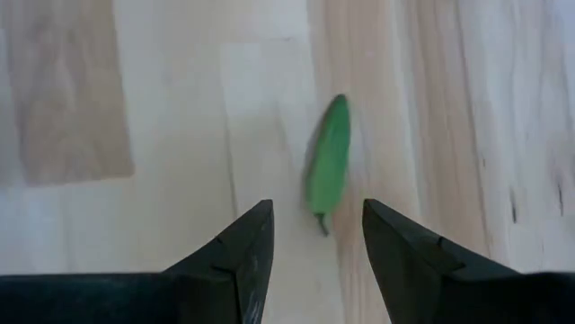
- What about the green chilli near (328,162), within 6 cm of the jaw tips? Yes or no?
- yes
